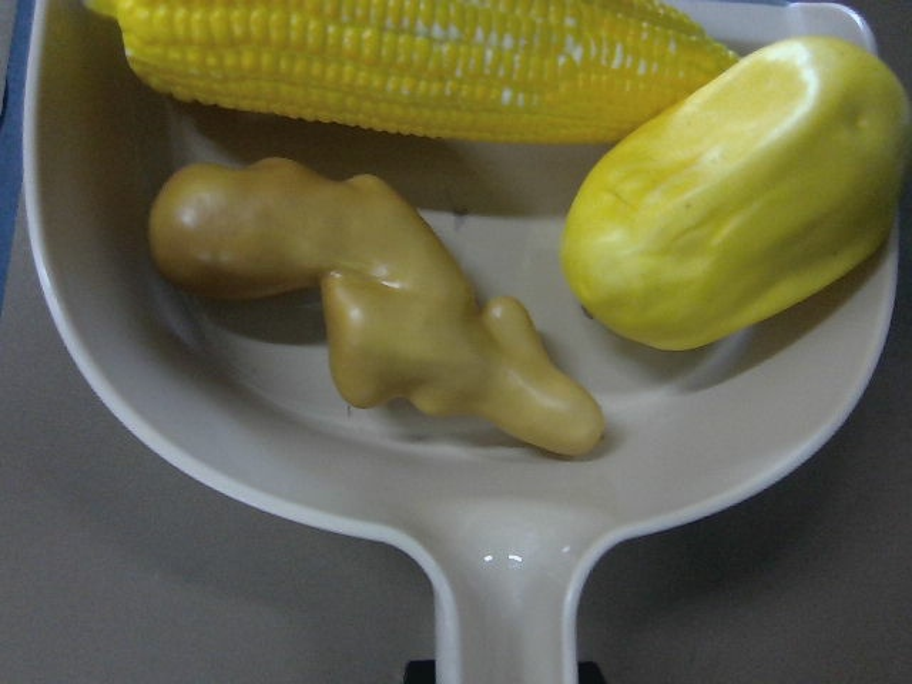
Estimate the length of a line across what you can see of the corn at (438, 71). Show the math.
Real span: about 14.7 cm
Edges: (136, 71), (720, 71)
Span in pixels = 720 - 136 = 584 px
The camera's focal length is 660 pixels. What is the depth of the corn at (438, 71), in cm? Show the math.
Depth = focal length * real span / span in pixels = 660 * 14.7 / 584 = 16.6 cm
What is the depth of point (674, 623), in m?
0.21
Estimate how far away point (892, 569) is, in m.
0.21
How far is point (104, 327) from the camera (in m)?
0.15
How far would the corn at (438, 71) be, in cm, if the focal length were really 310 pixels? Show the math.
Depth = focal length * real span / span in pixels = 310 * 14.7 / 584 = 7.8 cm
